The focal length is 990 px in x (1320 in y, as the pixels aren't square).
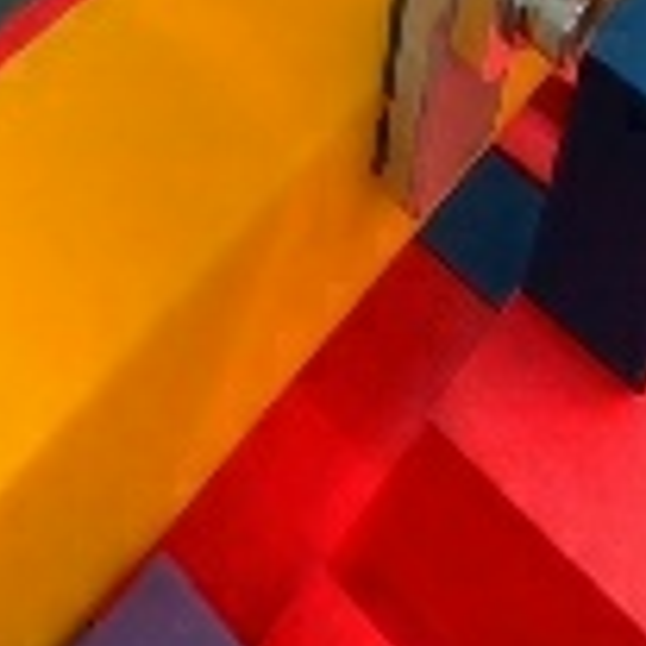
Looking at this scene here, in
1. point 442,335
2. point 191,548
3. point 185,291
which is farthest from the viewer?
point 442,335

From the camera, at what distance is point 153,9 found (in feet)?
0.425

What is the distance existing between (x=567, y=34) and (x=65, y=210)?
5.9cm

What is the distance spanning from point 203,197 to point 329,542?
99 millimetres

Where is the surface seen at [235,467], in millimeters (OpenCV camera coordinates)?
(-19, 23, 210)

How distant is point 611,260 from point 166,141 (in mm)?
110

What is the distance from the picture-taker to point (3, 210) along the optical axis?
0.369 feet

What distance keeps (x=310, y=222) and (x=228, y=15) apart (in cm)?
2.4

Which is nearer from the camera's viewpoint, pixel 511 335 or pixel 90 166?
pixel 90 166

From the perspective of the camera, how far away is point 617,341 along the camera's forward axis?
20.8 cm

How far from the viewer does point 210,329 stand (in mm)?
119

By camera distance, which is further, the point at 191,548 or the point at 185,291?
the point at 191,548

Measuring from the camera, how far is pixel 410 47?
0.118 m

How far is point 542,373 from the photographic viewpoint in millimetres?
213

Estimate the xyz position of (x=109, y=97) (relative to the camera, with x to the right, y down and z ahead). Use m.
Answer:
(-0.027, -0.021, 0.122)

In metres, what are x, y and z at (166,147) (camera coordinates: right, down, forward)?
(-0.019, -0.016, 0.119)

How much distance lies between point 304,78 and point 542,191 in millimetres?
135

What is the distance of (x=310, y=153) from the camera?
12.0cm

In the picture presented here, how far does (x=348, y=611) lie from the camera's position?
0.613 feet

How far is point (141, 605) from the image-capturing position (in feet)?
0.418

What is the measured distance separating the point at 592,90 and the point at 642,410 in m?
0.057

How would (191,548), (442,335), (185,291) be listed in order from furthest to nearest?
(442,335)
(191,548)
(185,291)
